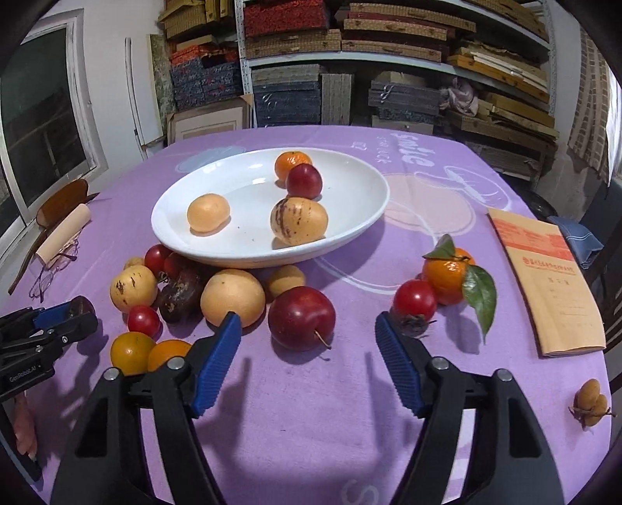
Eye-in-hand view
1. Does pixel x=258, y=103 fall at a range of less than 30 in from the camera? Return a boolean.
False
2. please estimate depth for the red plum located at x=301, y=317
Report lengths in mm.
About 130 mm
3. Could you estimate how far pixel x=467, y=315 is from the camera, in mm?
About 155 mm
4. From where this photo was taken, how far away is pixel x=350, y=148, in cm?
About 44.2 cm
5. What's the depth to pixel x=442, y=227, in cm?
About 23.8 cm
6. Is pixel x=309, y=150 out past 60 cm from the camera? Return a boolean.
False
